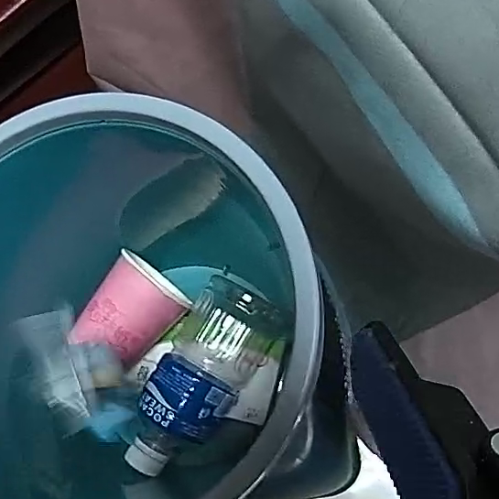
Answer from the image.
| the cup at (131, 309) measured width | 5.9 cm. |
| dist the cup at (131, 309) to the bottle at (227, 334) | 7.4 cm. |
